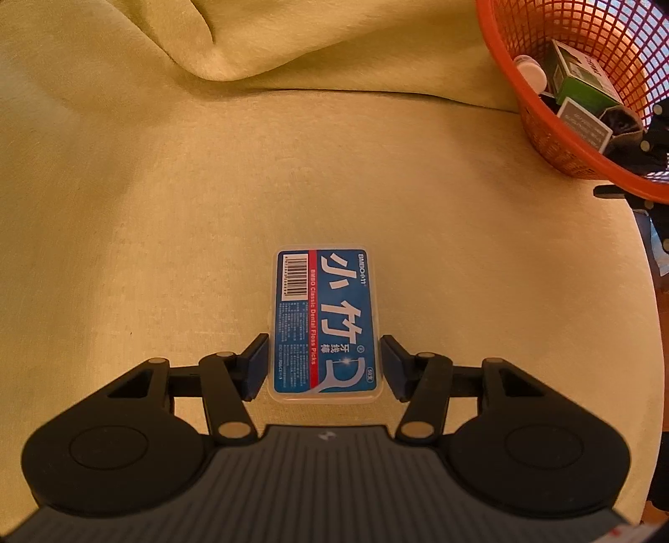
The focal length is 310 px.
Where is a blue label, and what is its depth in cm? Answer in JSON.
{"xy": [324, 327], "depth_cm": 13.4}
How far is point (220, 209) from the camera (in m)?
0.221
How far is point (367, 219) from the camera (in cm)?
21.7
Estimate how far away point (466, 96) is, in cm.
26.7
